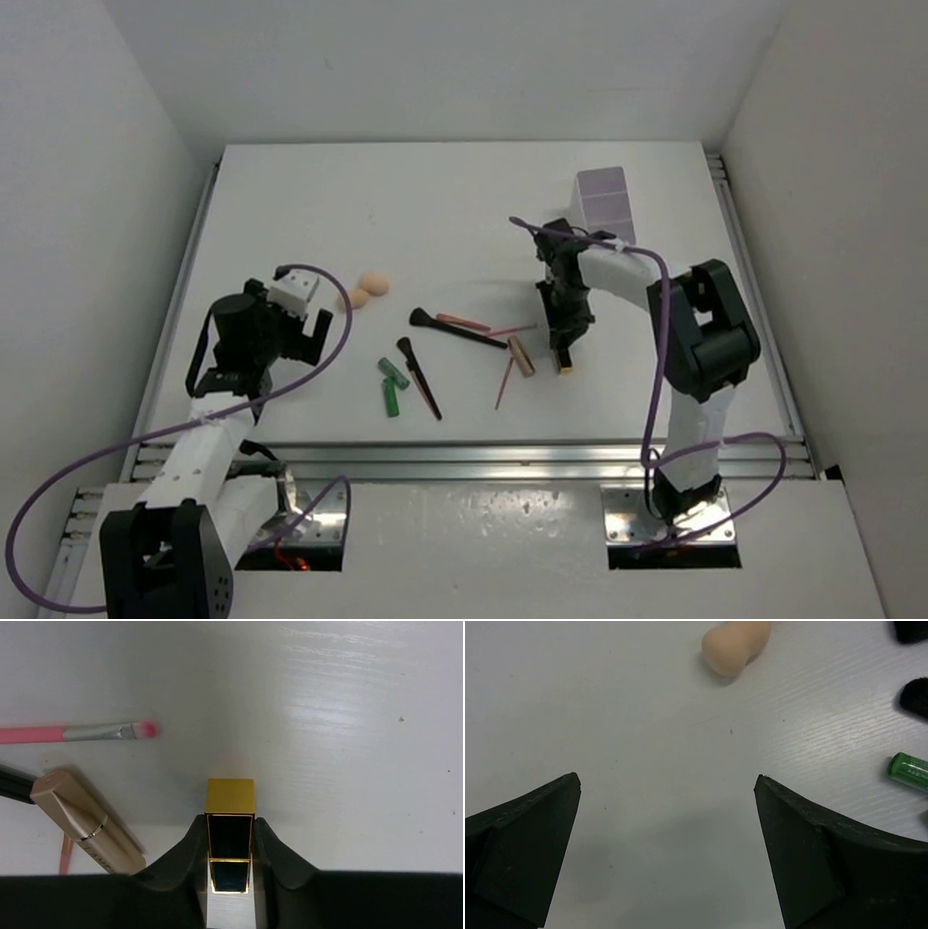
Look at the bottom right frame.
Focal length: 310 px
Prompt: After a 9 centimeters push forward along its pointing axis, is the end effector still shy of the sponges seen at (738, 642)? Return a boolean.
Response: True

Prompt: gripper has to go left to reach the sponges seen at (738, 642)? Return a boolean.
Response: False

